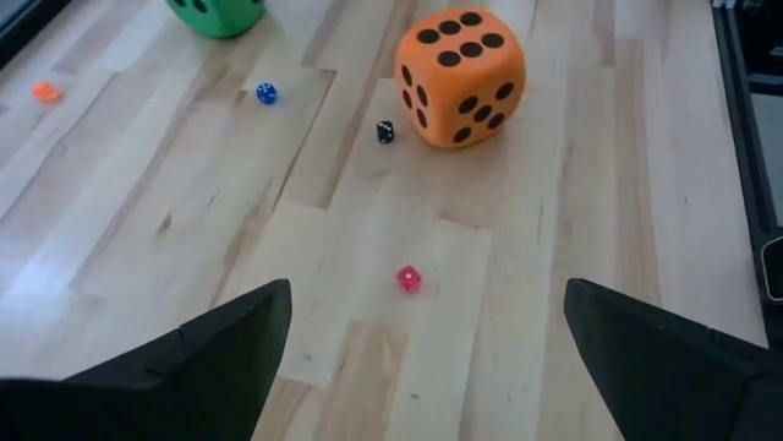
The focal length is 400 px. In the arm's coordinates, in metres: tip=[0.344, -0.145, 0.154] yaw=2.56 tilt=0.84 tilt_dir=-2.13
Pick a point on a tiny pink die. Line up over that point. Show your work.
Tiny pink die: pixel (410, 281)
Going straight down, the gripper lands at: (418, 374)
Gap right in the picture ~ -0.004 m
Gap up in the picture ~ 0.061 m
Picture right, in the arm's axes = (cos(yaw), sin(yaw)) = (cos(2.56), sin(2.56)) = (-0.836, 0.549)
Picture up, in the arm's axes = (-sin(yaw), cos(yaw)) = (-0.549, -0.836)
Move = gap right * picture right + gap up * picture up = -0.004 * (-0.836, 0.549) + 0.061 * (-0.549, -0.836) = (-0.030, -0.053) m
Target = tip + move = (0.344, -0.145) + (-0.030, -0.053) = (0.314, -0.198) m
Distance to move = sqrt((-0.030)**2 + (-0.053)**2) = 0.061 m
Lined up already (within 0.02 m)? 0.061 >= 0.02, so no
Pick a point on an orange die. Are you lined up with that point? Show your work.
Orange die: pixel (459, 76)
Going straight down, the gripper lands at: (418, 374)
Gap right in the picture ~ 0.033 m
Gap up in the picture ~ 0.187 m
Picture right, in the arm's axes = (cos(yaw), sin(yaw)) = (cos(2.56), sin(2.56)) = (-0.836, 0.549)
Picture up, in the arm's axes = (-sin(yaw), cos(yaw)) = (-0.549, -0.836)
Move = gap right * picture right + gap up * picture up = 0.033 * (-0.836, 0.549) + 0.187 * (-0.549, -0.836) = (-0.130, -0.138) m
Target = tip + move = (0.344, -0.145) + (-0.130, -0.138) = (0.214, -0.283) m
Distance to move = sqrt((-0.130)**2 + (-0.138)**2) = 0.190 m
Lined up (within 0.02 m)? 0.190 >= 0.02, so no
